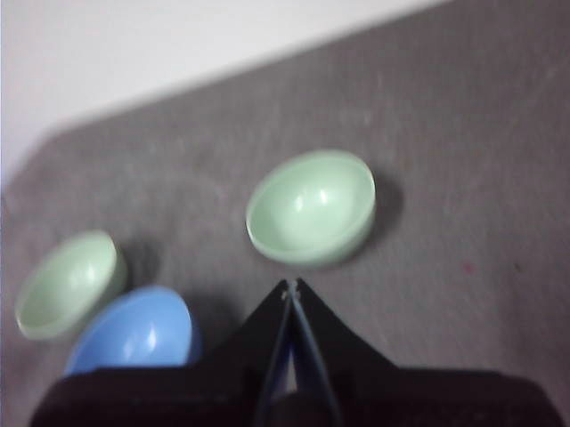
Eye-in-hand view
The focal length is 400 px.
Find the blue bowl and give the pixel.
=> (135, 333)
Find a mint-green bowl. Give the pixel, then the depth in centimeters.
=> (69, 282), 52.8 centimetres
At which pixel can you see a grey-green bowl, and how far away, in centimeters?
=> (310, 207), 43.9 centimetres
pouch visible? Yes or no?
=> No
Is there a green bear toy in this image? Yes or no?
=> No
